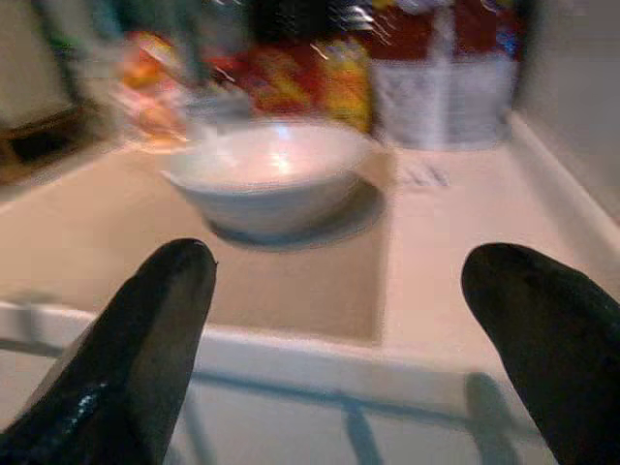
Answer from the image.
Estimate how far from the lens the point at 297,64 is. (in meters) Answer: Approximately 0.475 meters.
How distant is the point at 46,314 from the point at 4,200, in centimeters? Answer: Approximately 27.1 centimeters.
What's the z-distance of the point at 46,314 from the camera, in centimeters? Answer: Approximately 24.5 centimeters.
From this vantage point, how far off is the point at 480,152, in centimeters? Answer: Approximately 43.0 centimeters.
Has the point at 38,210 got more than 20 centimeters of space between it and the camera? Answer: Yes.
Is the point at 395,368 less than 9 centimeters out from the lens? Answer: No.
